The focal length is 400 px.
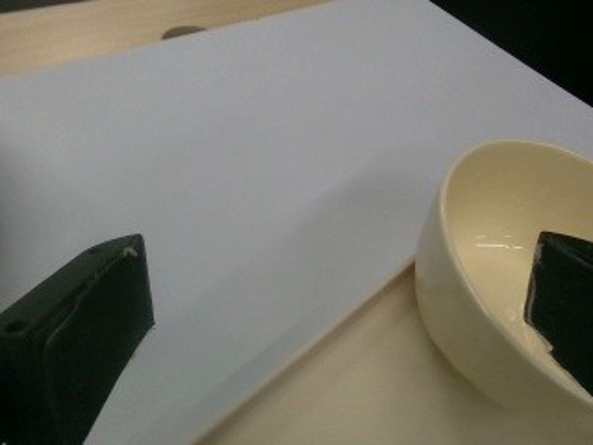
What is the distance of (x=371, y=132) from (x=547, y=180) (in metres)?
0.112

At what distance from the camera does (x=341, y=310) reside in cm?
19.0

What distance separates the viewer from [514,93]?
0.342m

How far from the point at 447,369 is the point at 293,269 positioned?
0.083 meters

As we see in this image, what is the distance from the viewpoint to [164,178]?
212 mm

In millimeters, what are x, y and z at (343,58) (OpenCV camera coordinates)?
(37, -128, 314)

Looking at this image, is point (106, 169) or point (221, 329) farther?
point (106, 169)

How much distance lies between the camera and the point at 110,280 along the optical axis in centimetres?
7.4

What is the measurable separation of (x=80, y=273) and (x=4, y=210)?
148 millimetres

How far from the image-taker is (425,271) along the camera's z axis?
16.0 centimetres

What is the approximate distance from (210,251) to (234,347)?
0.158 feet

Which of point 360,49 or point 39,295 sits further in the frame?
point 360,49

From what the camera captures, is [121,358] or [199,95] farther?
[199,95]

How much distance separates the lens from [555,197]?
19.7 centimetres

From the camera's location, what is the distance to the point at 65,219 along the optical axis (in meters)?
0.187

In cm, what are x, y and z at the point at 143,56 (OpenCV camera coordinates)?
(-10.1, -10.9, 26.4)

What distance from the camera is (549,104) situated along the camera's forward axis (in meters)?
0.344

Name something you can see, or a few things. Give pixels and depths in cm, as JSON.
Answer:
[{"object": "bowl", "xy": [501, 230], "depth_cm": 21.4}]
